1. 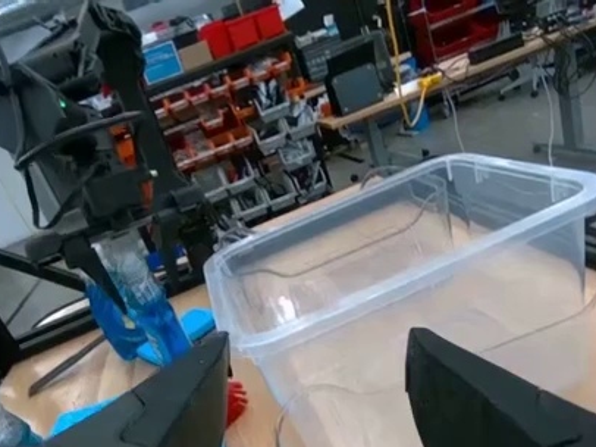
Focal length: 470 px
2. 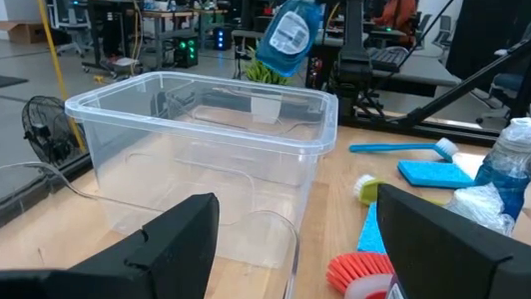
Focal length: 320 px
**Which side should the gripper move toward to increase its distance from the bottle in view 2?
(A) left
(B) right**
(A) left

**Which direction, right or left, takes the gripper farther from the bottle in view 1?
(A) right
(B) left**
(A) right

